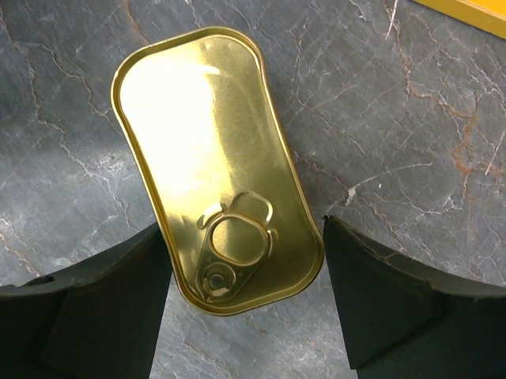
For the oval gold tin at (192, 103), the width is 5.2 cm.
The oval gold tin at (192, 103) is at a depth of 10.8 cm.
